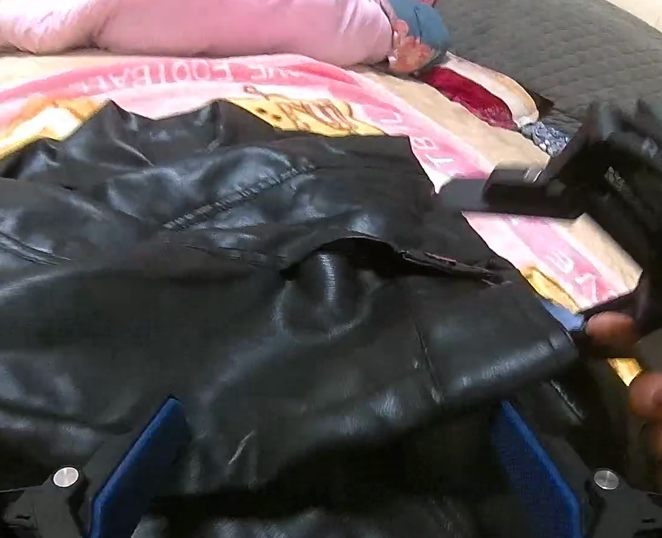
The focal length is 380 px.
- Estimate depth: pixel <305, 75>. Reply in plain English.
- In this image, the depth of pixel <305, 75> is roughly 579 mm.
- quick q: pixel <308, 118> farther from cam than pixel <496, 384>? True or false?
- true
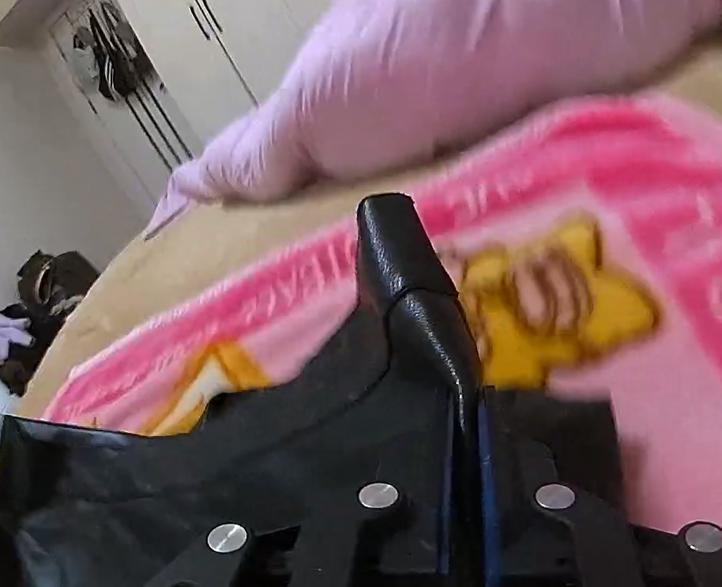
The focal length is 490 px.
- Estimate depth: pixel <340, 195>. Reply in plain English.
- In this image, the depth of pixel <340, 195> is roughly 778 mm.
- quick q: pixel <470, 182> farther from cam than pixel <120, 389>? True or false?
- false
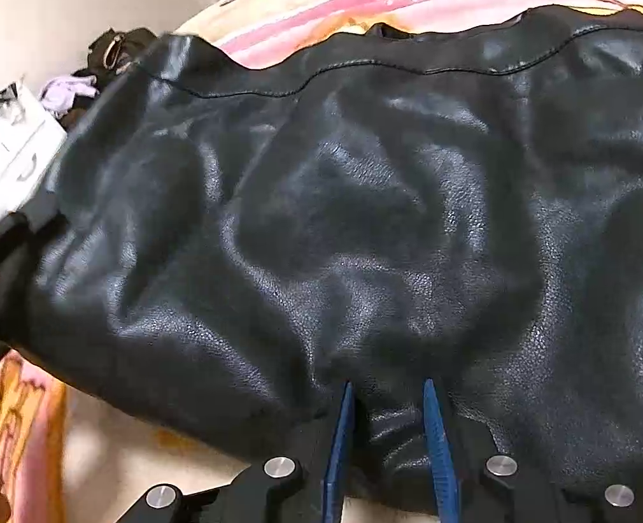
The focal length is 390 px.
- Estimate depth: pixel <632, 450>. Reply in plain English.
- In this image, the depth of pixel <632, 450> is roughly 70 mm.
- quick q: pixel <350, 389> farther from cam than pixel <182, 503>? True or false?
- true
